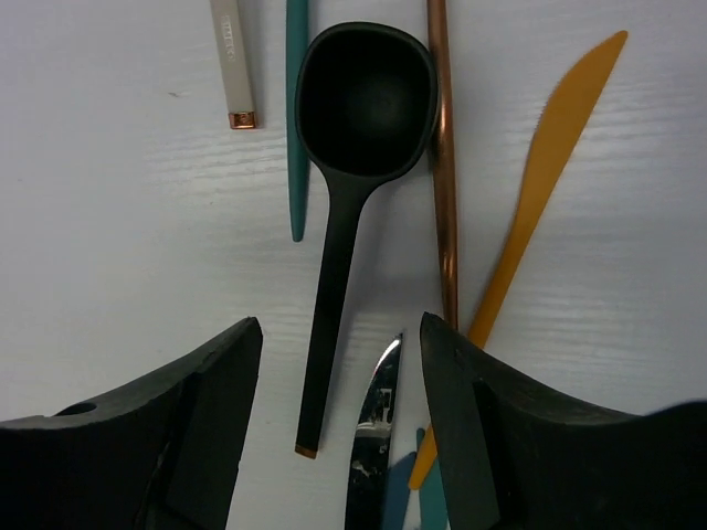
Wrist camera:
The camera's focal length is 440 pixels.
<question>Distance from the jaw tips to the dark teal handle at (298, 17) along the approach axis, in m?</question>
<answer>0.085 m.</answer>
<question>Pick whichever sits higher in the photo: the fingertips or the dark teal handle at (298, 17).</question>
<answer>The dark teal handle at (298, 17).</answer>
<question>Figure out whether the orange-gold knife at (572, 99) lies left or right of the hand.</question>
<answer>Right.</answer>
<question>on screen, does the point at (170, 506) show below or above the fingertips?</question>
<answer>Below.</answer>
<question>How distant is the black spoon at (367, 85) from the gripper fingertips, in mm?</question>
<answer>80 mm.</answer>
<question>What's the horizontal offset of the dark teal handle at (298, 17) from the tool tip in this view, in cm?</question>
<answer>Left by 1.4 cm.</answer>
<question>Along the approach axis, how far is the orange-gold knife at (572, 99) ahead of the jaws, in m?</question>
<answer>0.054 m.</answer>
